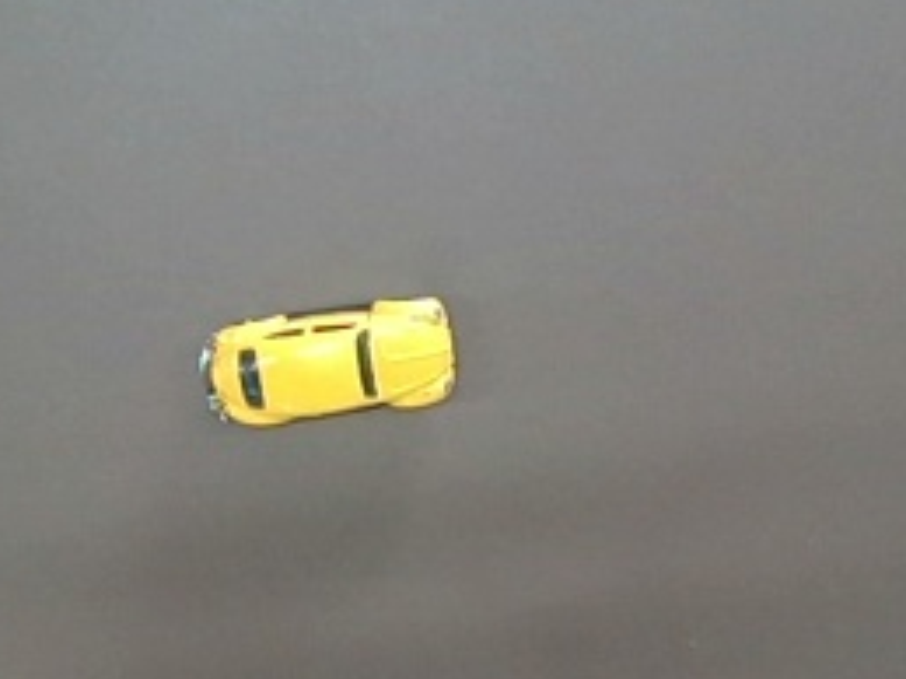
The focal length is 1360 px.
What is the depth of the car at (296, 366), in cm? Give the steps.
Real size: about 10.8 cm
Edge pixels: (205, 378), (451, 348)
Size in the image = sqrt((451 - 205)^2 + (378 - 348)^2) = 248 px
Depth = focal length * real size / size in the image = 1360 * 10.8 / 248 = 59.2 cm
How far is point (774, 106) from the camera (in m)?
0.59
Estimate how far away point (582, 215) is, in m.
0.60
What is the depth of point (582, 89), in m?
0.59
